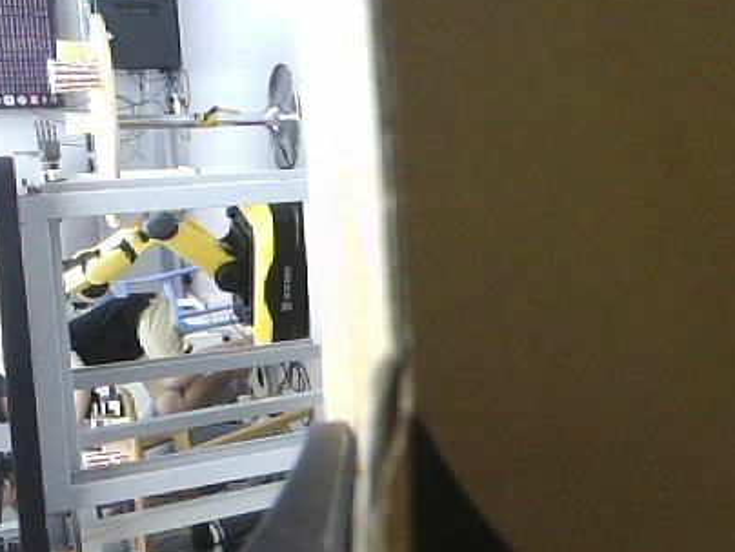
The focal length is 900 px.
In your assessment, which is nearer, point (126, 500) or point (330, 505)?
point (330, 505)

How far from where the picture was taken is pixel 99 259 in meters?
1.911

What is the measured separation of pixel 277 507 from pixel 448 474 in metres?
0.019

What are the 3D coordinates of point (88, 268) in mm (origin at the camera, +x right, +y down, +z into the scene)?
(-591, -16, 1905)

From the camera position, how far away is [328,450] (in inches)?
4.18

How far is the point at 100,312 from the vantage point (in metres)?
2.108

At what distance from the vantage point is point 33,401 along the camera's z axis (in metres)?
1.137

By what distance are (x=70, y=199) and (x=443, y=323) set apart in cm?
115.7

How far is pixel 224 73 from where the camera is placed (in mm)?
3413

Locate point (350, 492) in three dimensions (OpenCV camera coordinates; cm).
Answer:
(-0.2, 2.3, 9.7)

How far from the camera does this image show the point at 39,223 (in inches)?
45.62

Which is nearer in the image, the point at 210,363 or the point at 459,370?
the point at 459,370

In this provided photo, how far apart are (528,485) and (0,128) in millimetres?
3363

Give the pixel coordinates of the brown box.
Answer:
(659, 223)

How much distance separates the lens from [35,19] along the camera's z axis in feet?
10.676

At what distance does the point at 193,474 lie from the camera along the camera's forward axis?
3.849 ft

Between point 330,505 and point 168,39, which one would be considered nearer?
point 330,505

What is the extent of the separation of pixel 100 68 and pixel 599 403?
2307 mm
